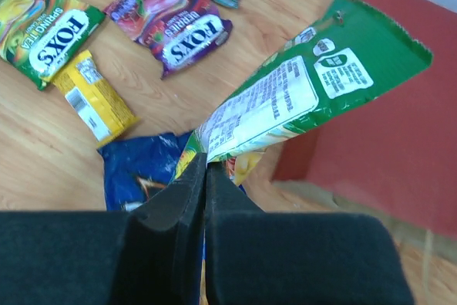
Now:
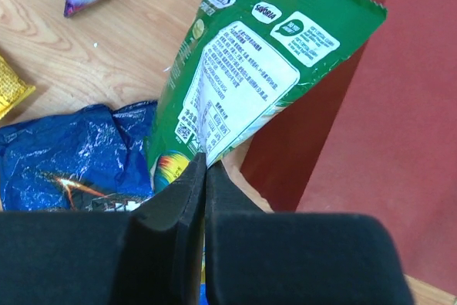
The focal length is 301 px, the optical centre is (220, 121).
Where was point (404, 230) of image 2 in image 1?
[383, 186]
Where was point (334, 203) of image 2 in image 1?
[332, 166]
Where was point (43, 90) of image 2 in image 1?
[141, 122]
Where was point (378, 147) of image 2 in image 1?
[355, 131]
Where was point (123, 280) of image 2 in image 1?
on the gripper
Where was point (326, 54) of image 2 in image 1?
moved
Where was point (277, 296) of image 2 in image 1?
on the gripper
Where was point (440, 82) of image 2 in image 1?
[387, 94]
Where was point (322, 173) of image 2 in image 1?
[322, 146]
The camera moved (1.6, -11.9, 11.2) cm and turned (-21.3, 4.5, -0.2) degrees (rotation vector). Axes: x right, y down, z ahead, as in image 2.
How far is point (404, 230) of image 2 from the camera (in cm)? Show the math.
Match in image 1: (383, 186)
Lens distortion: small
Without the rotation = (383, 186) rotated by (21.3, -4.5, 0.2) degrees = (352, 73)
Parallax in y = 73 - 230 = -157 px
Pixels from centre = 73 - 121 = -48 px
Depth = (focal length * move down - pixels from centre * move ahead) / parallax = (301 * (-11.9) - (-48) * 11.2) / (-157) = (-3581.9 - (-537.6)) / (-157) = -3044.3 / (-157) = 19.4 cm
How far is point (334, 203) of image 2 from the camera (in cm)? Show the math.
Match in image 1: (332, 166)
Lens distortion: small
Without the rotation = (332, 166) rotated by (21.3, -4.5, 0.2) degrees = (307, 53)
Parallax in y = 53 - 203 = -150 px
Pixels from centre = 53 - 121 = -68 px
Depth = (focal length * move down - pixels from centre * move ahead) / parallax = (301 * (-11.9) - (-68) * 11.2) / (-150) = (-3581.9 - (-761.6)) / (-150) = -2820.3 / (-150) = 18.8 cm
